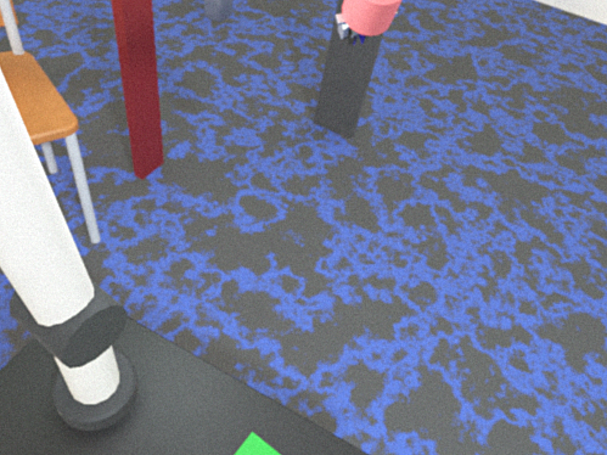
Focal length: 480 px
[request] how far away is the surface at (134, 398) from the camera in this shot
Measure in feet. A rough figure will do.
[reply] 2
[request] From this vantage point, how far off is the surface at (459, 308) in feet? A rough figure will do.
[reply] 5
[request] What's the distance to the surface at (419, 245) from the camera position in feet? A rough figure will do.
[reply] 6
